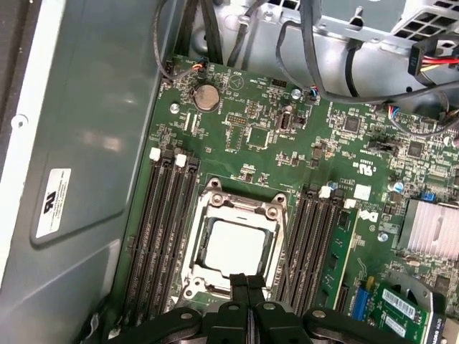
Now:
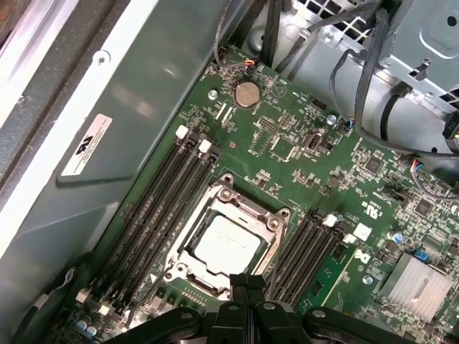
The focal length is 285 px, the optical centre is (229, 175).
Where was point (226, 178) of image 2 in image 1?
[213, 183]
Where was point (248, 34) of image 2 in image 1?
[191, 38]
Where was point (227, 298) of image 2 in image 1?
hidden
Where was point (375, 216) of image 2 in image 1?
[370, 173]
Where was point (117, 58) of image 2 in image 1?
[34, 117]
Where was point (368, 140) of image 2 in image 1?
[338, 102]
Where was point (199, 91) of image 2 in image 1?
[160, 109]
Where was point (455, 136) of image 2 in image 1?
[421, 70]
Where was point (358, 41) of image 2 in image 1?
[297, 10]
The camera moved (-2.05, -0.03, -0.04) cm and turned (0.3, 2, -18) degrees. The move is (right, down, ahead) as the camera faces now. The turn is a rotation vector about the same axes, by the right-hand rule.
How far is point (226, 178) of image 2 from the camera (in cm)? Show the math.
Match in image 1: (213, 183)
Lens distortion: small
Without the rotation = (213, 183) rotated by (-0.3, -2, 18) degrees = (201, 178)
Shift in x = 201 - 226 = -25 px
Pixels from centre = 201 - 229 = -28 px
Depth = (focal length · move right - pixels from centre · move ahead) / shift = (285 · (-2.05) - (-28) · (-0.04)) / (-25) = (-584.25 - 1.12) / (-25) = -585.37 / (-25) = 23.4 cm
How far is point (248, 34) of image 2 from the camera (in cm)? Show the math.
Match in image 1: (191, 38)
Lens distortion: small
Without the rotation = (191, 38) rotated by (-0.3, -2, 18) degrees = (225, 33)
Shift in x = 225 - 248 = -23 px
Pixels from centre = 225 - 229 = -4 px
Depth = (focal length · move right - pixels from centre · move ahead) / shift = (285 · (-2.05) - (-4) · (-0.04)) / (-23) = (-584.25 - 0.16) / (-23) = -584.41 / (-23) = 25.4 cm
